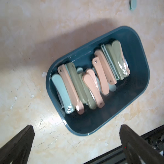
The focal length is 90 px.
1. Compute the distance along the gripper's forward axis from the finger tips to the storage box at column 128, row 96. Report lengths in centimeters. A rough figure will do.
13 cm
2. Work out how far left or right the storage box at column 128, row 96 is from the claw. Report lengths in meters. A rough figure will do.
0.14 m right
